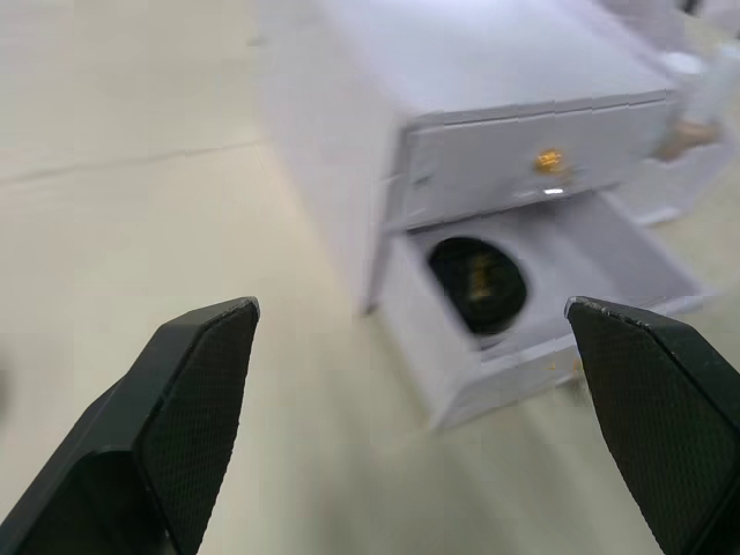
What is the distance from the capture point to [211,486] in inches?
2.91

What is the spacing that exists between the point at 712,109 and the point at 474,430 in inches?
10.29

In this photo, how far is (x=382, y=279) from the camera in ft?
0.75

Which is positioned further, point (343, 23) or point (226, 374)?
point (343, 23)

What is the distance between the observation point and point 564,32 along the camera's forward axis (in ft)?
0.79

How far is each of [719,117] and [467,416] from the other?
0.870 feet

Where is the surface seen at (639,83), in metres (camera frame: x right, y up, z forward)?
(0.125, 0.088, 0.210)

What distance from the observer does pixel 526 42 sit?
0.23 meters

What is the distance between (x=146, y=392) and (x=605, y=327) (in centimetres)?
8.1

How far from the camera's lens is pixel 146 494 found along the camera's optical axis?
5.8 centimetres

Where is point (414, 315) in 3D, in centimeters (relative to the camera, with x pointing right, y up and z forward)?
(1.9, -1.9, 20.7)

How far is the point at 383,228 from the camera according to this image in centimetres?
19.6

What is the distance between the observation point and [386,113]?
169mm

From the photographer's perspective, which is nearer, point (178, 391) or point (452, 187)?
point (178, 391)

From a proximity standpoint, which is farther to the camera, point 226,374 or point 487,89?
point 487,89

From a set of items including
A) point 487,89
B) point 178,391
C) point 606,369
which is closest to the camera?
point 178,391

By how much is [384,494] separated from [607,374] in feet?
0.44

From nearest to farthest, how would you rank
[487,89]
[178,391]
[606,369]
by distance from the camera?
[178,391] → [606,369] → [487,89]

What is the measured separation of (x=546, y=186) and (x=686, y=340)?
16.4cm

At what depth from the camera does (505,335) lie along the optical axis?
0.790 feet

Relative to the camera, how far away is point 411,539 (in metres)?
0.18

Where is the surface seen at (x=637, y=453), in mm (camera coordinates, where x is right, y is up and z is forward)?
(45, -31, 76)

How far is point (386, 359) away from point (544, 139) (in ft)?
0.42
